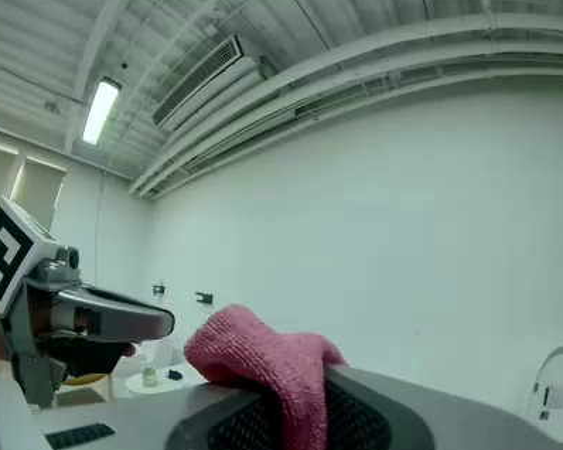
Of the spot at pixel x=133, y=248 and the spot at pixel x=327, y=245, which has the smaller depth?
spot at pixel x=327, y=245
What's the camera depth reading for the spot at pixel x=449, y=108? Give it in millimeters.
1114
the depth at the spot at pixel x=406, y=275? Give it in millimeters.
1004
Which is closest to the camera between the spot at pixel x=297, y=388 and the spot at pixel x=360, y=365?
spot at pixel x=297, y=388
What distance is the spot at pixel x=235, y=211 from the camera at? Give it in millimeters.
2111
